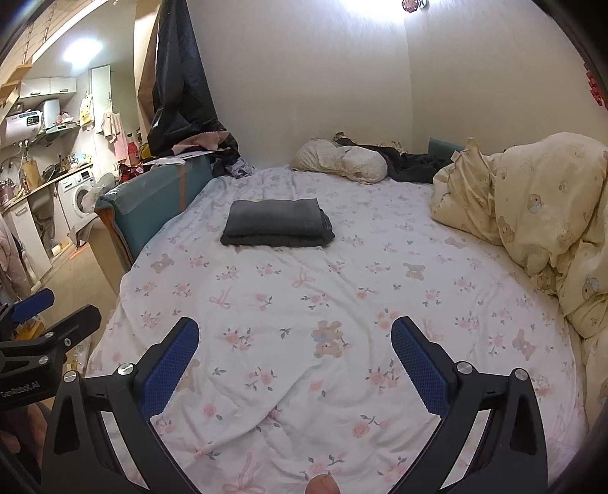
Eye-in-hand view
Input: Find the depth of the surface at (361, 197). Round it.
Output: 88 cm.
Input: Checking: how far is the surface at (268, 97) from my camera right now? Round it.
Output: 129 cm.
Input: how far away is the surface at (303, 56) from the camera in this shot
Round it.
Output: 115 cm.
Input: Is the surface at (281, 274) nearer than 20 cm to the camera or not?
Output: No.
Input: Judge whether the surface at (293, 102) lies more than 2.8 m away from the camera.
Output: No.
